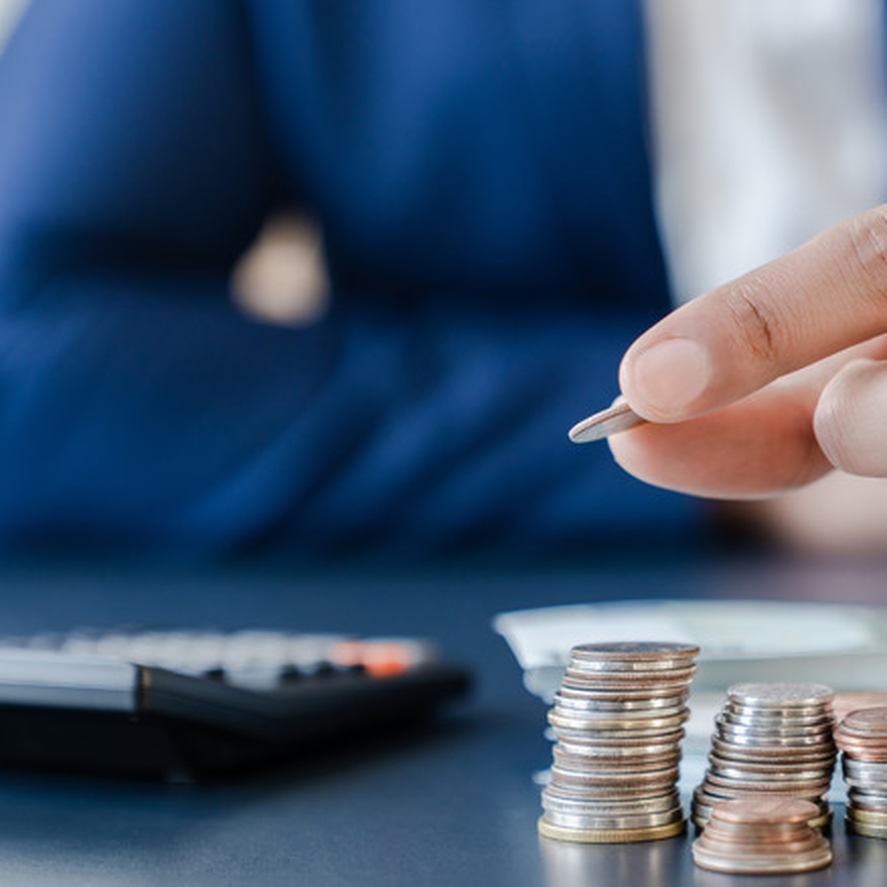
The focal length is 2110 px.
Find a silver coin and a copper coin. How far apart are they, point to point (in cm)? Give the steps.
Silver coin: at (608, 804), depth ≈ 38.6 cm
Copper coin: at (764, 811), depth ≈ 37.0 cm
Offset in the image plane ≈ 2.7 cm
Depth offset = 38.6 − 37.0 = 1.6 cm
Distance = √(offset in the image plane² + depth offset²) = √(2.7² + 1.6²) = 3.1 cm
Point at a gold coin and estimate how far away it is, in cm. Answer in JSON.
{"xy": [612, 833], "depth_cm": 38.4}
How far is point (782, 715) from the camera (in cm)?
39.8
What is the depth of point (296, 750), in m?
0.46
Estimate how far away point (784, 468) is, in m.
0.49
